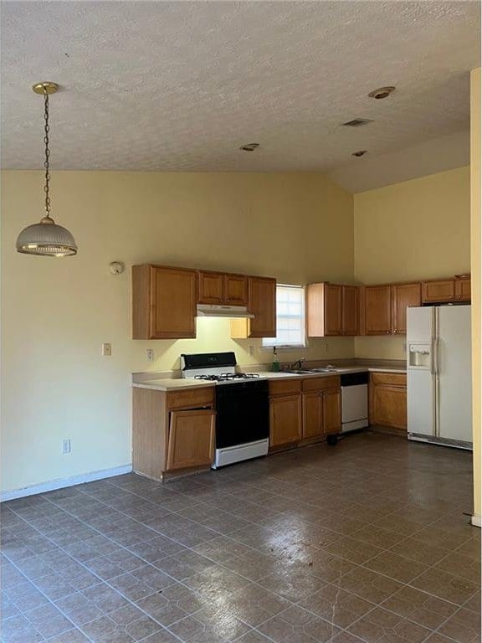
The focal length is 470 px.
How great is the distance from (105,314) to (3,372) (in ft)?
3.40

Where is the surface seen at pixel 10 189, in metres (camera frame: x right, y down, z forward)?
(-1.93, -1.10, 3.94)

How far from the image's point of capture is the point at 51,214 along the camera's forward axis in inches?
166

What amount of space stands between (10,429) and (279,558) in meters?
2.46

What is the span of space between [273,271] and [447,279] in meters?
2.23

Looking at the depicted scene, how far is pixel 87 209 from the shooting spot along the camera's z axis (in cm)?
442

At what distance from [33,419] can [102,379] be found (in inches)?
27.6

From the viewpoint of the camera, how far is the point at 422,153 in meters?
5.95

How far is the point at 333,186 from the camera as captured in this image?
23.0 ft

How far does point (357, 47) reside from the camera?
2.67 meters

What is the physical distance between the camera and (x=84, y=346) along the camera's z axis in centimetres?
436

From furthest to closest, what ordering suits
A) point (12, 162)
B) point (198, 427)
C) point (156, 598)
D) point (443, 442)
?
point (443, 442) > point (198, 427) > point (12, 162) > point (156, 598)

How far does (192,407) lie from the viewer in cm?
449

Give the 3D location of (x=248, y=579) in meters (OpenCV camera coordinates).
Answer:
(0.04, 1.43, 2.60)

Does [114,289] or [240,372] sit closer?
[114,289]

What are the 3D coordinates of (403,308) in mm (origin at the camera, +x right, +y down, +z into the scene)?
(2231, -178, 6453)

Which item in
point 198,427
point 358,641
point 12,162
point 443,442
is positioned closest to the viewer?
point 358,641

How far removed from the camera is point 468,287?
19.0 feet

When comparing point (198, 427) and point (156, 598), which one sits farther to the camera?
point (198, 427)

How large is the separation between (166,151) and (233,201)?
1613 mm

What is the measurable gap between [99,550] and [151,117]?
2.89m

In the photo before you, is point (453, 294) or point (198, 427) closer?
point (198, 427)

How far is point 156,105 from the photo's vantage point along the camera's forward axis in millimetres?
3090
